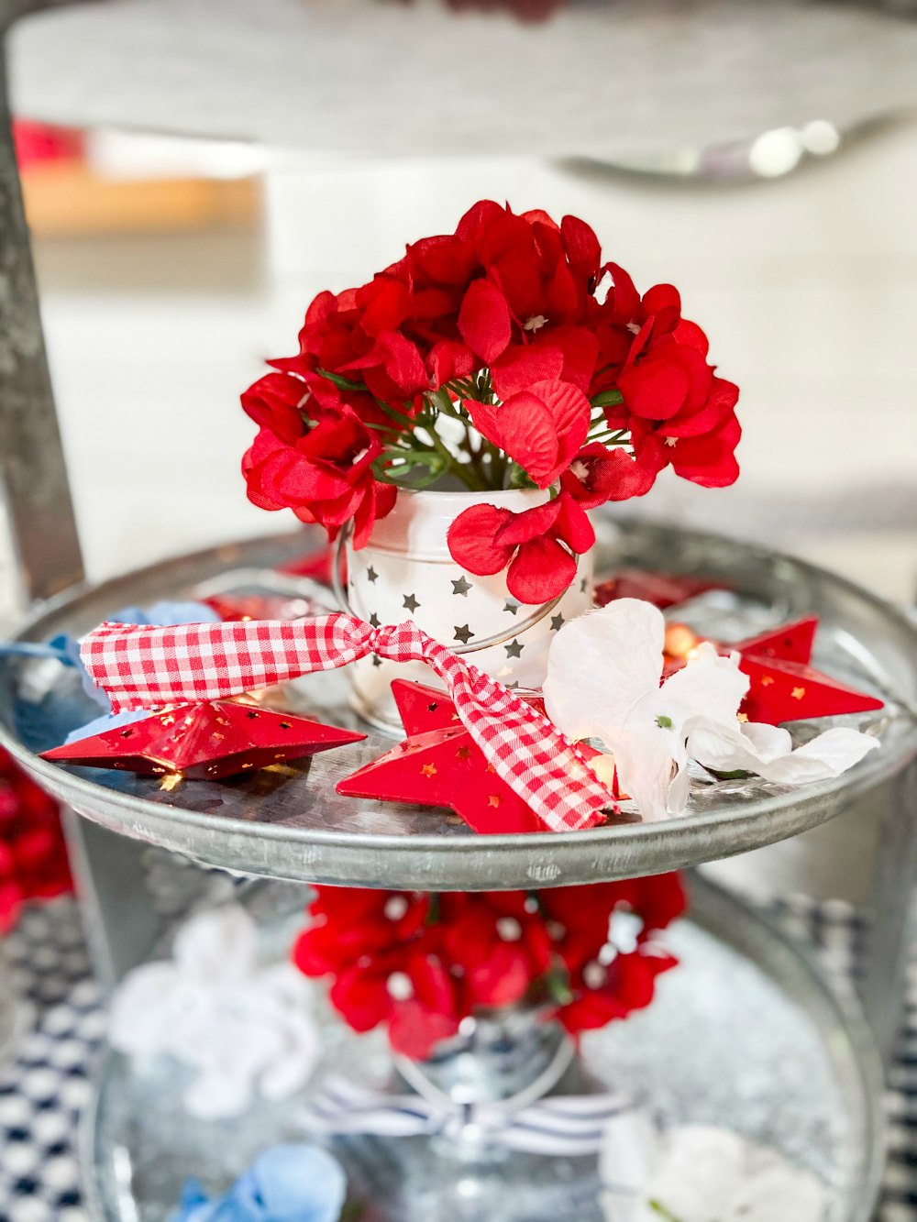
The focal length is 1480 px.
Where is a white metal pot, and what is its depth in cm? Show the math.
Position in the image: (447, 599)
Edge pixels: (348, 584), (587, 609)
Apparent span = sqrt((587 - 348)^2 + (609 - 584)^2) = 240 px
Real span ≈ 6.7 cm
Distance = focal length * real span / apparent span = 1480 * 6.7 / 240 = 41.3 cm
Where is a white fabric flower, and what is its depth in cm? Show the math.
Position in the image: (671, 711)
Edge pixels: (549, 660), (838, 775)
Apparent span = sqrt((838 - 549)^2 + (775 - 660)^2) = 311 px
Real span ≈ 8.0 cm
Distance = focal length * real span / apparent span = 1480 * 8.0 / 311 = 38.1 cm
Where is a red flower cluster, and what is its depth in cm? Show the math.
Position in the image: (502, 384)
Edge pixels: (249, 413), (730, 384)
Apparent span = sqrt((730 - 249)^2 + (413 - 384)^2) = 482 px
Real span ≈ 12.6 cm
Distance = focal length * real span / apparent span = 1480 * 12.6 / 482 = 38.7 cm
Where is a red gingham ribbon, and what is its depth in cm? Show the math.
Position in the image: (332, 648)
Edge pixels: (90, 633), (607, 791)
Apparent span = sqrt((607 - 90)^2 + (791 - 633)^2) = 541 px
Real span ≈ 14.5 cm
Distance = focal length * real span / apparent span = 1480 * 14.5 / 541 = 39.7 cm
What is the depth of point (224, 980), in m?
0.59
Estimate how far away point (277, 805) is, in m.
0.39
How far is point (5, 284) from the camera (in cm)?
51.2
